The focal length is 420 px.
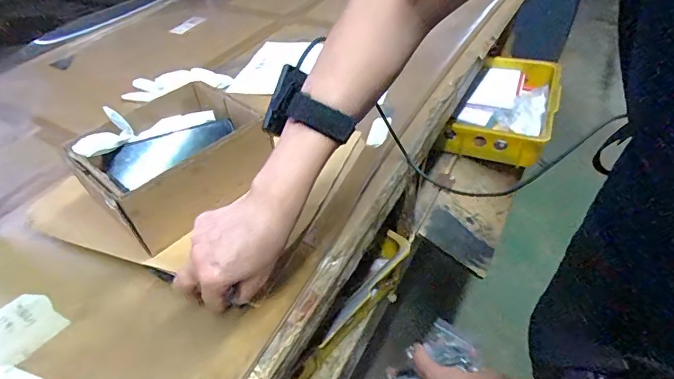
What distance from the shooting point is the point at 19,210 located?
23.95 inches

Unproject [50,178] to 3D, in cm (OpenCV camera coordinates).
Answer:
(-46.0, -1.8, 67.0)

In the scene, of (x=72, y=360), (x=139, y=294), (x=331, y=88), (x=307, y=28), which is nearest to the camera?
(x=331, y=88)

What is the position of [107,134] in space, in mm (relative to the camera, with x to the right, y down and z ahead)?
(-285, -68, 518)

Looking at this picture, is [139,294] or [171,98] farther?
[171,98]

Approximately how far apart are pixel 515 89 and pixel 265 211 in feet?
3.047

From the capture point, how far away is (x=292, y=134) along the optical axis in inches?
14.64

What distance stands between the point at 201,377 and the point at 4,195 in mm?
469

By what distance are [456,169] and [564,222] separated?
61.3cm

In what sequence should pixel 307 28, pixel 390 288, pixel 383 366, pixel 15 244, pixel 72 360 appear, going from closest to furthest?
pixel 72 360, pixel 15 244, pixel 390 288, pixel 307 28, pixel 383 366

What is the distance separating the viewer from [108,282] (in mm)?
491

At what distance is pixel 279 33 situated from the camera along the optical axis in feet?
3.293

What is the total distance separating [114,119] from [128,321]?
0.247 metres

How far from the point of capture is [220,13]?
1198 mm

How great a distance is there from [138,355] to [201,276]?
13.3 cm

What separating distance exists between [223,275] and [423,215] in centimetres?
50.8

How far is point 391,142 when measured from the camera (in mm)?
621

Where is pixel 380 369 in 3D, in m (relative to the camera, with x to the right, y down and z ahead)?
(0.123, 0.512, 1.191)

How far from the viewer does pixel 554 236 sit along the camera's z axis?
131.1 cm

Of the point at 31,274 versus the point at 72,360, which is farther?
the point at 31,274

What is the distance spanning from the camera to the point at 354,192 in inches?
22.21

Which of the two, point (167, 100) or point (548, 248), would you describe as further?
point (548, 248)

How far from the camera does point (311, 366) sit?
61.3cm
